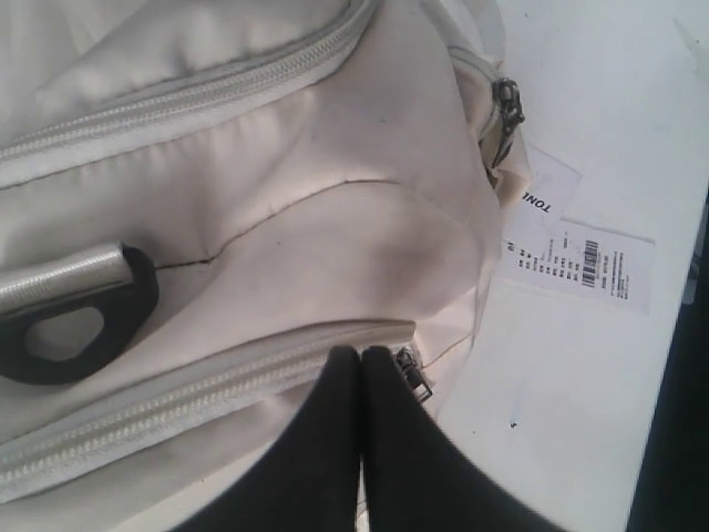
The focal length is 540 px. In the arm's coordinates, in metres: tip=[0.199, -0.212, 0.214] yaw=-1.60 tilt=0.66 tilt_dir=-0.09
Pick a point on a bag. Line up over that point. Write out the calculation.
Bag: pixel (252, 180)
Where the gripper would land: (338, 401)
Gap right in the picture ≈ -0.029 m
Gap up in the picture ≈ 0.054 m
Picture right, in the arm's axes = (cos(yaw), sin(yaw)) = (cos(-1.60), sin(-1.60)) = (-0.029, -1.000)
Picture up, in the arm's axes = (-sin(yaw), cos(yaw)) = (1.000, -0.029)
Move = gap right × picture right + gap up × picture up = -0.029 × (-0.029, -1.000) + 0.054 × (1.000, -0.029) = (0.055, 0.027) m
New position = tip + move = (0.199, -0.212) + (0.055, 0.027) = (0.254, -0.185) m
Length of the move = √(0.055² + 0.027²) = 0.061 m
Already lined up (within 0.02 m)? 0.061 ≥ 0.02, so no
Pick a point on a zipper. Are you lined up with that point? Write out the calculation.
Zipper: pixel (146, 415)
Where the gripper would land: (338, 401)
Gap right in the picture ≈ -0.047 m
Gap up in the picture ≈ -0.005 m
Picture right, in the arm's axes = (cos(yaw), sin(yaw)) = (cos(-1.60), sin(-1.60)) = (-0.029, -1.000)
Picture up, in the arm's axes = (-sin(yaw), cos(yaw)) = (1.000, -0.029)
Move = gap right × picture right + gap up × picture up = -0.047 × (-0.029, -1.000) + (-0.005) × (1.000, -0.029) = (-0.004, 0.047) m
New position = tip + move = (0.199, -0.212) + (-0.004, 0.047) = (0.195, -0.165) m
Length of the move = √((-0.004)² + 0.047²) = 0.047 m
Lined up (within 0.02 m)? 0.047 ≥ 0.02, so no
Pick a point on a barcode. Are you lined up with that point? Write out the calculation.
Barcode: pixel (589, 272)
Where the gripper would land: (338, 401)
Gap right in the picture ≈ 0.157 m
Gap up in the picture ≈ 0.079 m
Picture right, in the arm's axes = (cos(yaw), sin(yaw)) = (cos(-1.60), sin(-1.60)) = (-0.029, -1.000)
Picture up, in the arm's axes = (-sin(yaw), cos(yaw)) = (1.000, -0.029)
Move = gap right × picture right + gap up × picture up = 0.157 × (-0.029, -1.000) + 0.079 × (1.000, -0.029) = (0.074, -0.159) m
New position = tip + move = (0.199, -0.212) + (0.074, -0.159) = (0.273, -0.371) m
Length of the move = √(0.074² + (-0.159)²) = 0.175 m
Lined up (within 0.02 m)? 0.175 ≥ 0.02, so no
